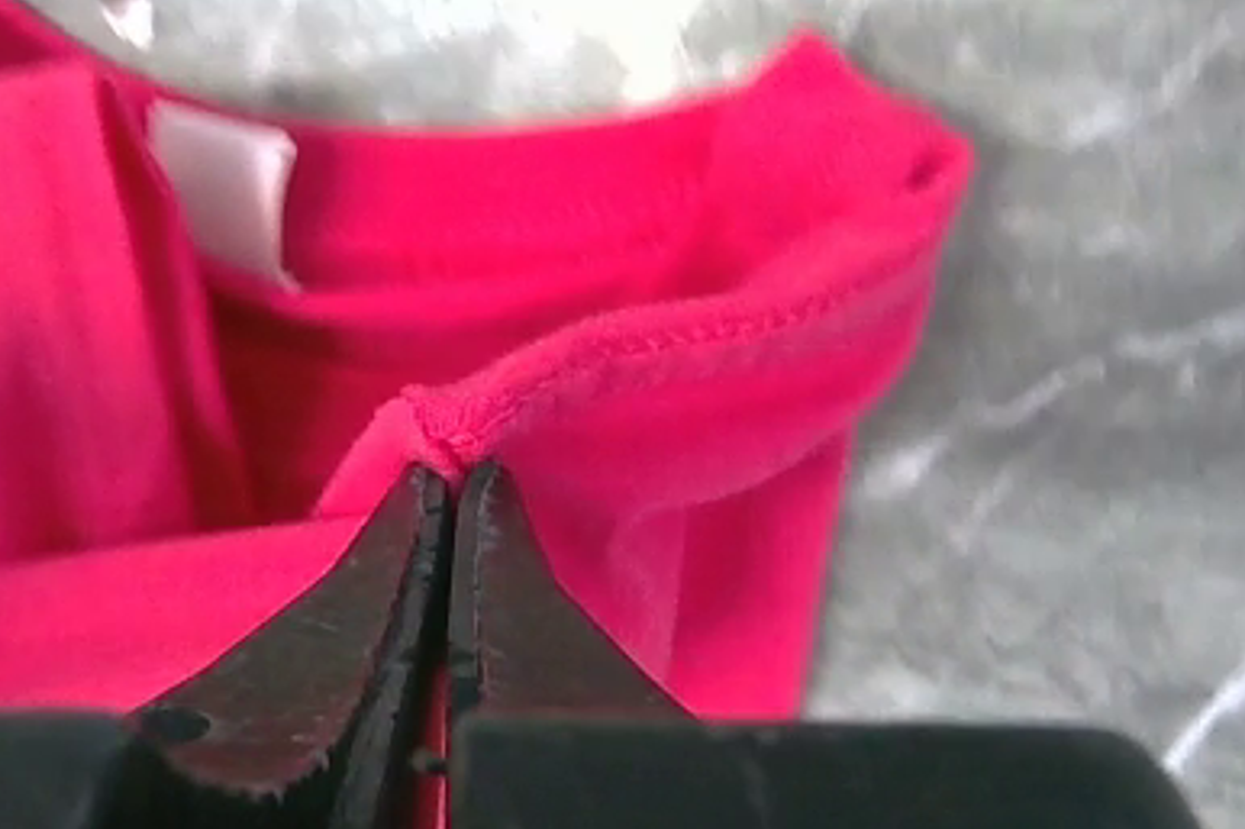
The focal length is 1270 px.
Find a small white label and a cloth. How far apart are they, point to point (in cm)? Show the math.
Small white label: pixel (224, 166), depth ≈ 20.5 cm
Cloth: pixel (30, 443), depth ≈ 20.5 cm
Difference across the image ≈ 5.5 cm
Depth difference = 20.5 − 20.5 = 0.0 cm
Straight-line distance = √(difference across the image² + depth difference²) = √(5.5² + 0.0²) = 5.5 cm
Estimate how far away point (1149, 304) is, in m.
0.183
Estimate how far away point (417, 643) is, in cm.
9.3
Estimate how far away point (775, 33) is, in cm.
19.0
